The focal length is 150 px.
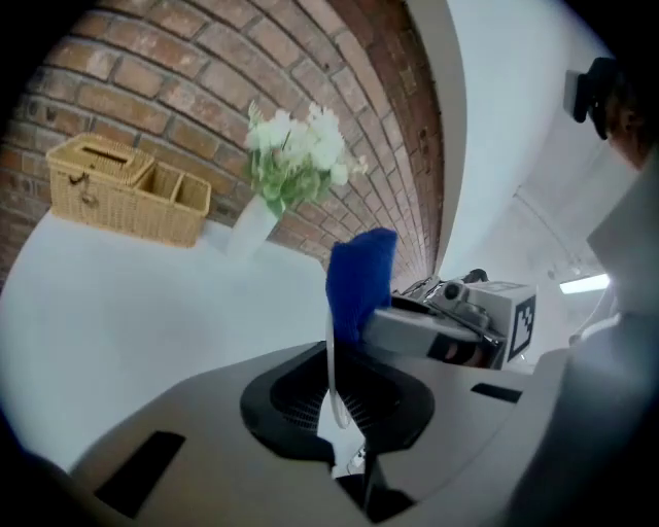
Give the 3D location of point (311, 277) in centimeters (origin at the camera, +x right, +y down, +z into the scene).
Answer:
(-6.3, 4.1, 55.8)

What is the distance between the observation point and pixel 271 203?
21.1 centimetres

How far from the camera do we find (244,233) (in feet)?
0.952

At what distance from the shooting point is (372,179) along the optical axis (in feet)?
1.579

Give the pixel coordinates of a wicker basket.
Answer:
[128,189]

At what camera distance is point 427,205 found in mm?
757

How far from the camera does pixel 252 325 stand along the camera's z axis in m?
0.269

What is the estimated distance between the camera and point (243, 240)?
30.0 centimetres

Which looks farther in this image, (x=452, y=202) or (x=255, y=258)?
(x=452, y=202)

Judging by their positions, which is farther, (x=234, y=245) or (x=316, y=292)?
(x=316, y=292)

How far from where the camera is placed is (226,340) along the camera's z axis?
213 millimetres

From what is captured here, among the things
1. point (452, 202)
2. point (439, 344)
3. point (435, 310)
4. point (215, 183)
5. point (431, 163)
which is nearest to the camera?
point (439, 344)

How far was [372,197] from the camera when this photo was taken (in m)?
0.549

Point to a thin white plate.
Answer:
[331,360]

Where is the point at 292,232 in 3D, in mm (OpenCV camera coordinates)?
(-122, -115, 515)

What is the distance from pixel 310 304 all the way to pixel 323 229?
0.282 metres

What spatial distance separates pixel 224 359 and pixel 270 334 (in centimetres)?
10.4

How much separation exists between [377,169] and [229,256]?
0.508 metres

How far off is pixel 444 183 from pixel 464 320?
79.7 centimetres
